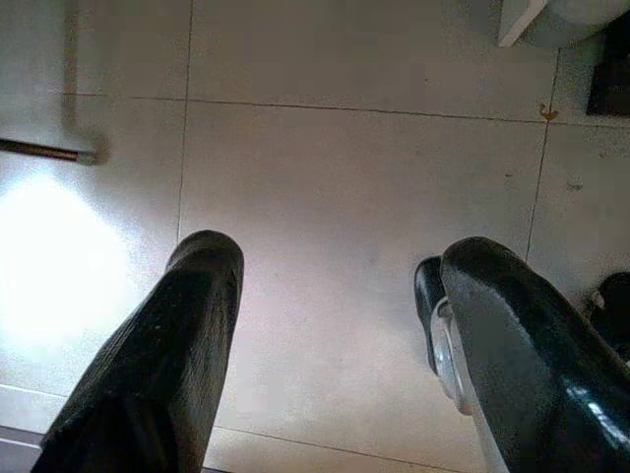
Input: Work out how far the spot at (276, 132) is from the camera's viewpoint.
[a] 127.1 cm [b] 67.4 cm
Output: b
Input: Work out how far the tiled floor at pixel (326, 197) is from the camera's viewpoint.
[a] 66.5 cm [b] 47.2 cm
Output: a
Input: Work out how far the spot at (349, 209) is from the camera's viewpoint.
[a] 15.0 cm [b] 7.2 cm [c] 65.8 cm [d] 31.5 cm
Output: c
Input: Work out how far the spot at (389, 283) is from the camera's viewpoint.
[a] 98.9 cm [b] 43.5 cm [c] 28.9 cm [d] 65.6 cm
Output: d
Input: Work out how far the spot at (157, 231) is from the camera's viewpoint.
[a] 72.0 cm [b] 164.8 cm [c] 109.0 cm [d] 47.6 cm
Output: a
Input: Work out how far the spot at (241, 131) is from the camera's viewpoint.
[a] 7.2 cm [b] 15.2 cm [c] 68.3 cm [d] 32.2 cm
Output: c
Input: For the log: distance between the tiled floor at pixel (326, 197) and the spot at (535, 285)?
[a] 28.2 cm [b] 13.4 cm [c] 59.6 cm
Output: c
